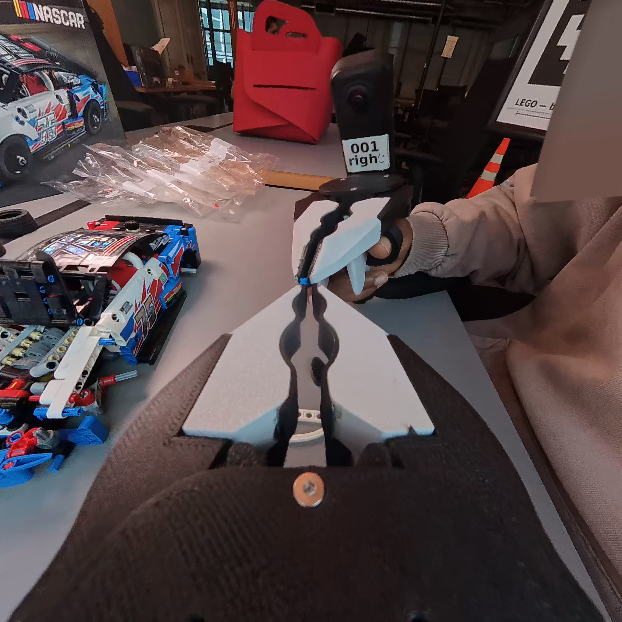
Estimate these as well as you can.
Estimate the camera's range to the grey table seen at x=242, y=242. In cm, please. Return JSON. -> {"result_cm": 39.8}
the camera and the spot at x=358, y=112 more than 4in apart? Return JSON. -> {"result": true}
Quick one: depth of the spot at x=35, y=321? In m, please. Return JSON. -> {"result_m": 0.182}
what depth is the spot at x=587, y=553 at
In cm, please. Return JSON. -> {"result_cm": 15.7}
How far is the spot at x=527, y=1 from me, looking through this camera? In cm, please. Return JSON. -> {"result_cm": 404.4}
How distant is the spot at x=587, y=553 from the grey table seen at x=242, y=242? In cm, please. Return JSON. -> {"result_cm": 44.0}
